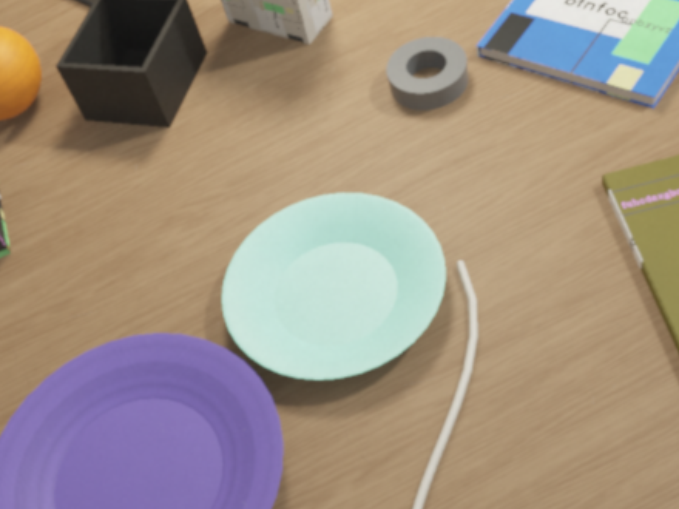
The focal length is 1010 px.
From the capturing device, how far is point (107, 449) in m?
0.667

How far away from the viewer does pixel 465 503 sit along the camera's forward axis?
1.983 ft

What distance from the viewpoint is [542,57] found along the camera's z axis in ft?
2.617

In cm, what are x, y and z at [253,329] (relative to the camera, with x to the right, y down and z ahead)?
(-5.9, 5.1, 69.3)

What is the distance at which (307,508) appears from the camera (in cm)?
62.0

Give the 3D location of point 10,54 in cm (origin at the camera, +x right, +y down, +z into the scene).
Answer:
(-27.8, -16.9, 84.7)

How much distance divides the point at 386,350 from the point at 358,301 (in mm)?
55

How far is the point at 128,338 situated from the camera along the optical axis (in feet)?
2.297

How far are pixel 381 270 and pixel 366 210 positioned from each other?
1.93 inches

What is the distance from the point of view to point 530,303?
2.232ft

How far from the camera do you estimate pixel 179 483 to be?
25.27 inches

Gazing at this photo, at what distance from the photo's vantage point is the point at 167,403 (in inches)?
26.78

